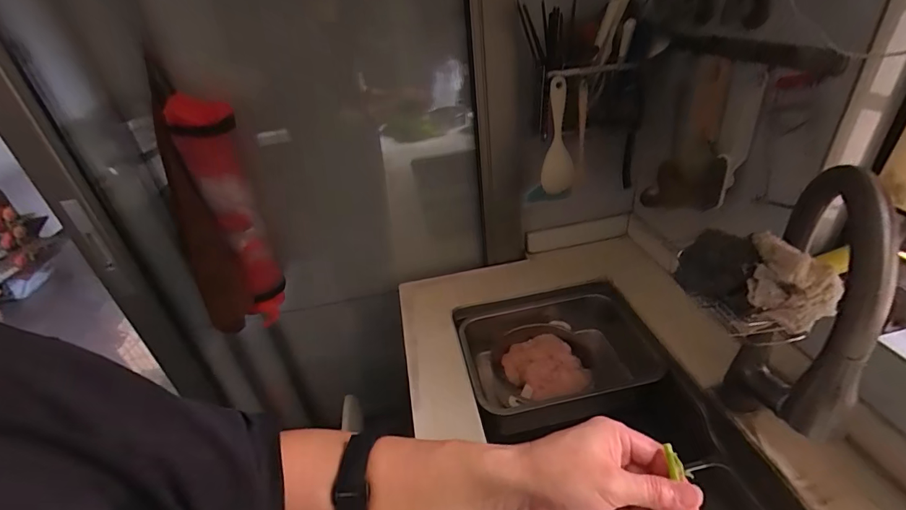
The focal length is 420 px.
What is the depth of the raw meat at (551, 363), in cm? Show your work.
Edges: (509, 382), (577, 357)
Real size ≈ 15.1 cm
Size in the image = √((577 - 509)² + (382 - 357)²) = 72 px
Distance from the camera = focal length · real size / size in the image = 420 · 15.1 / 72 = 88.1 cm
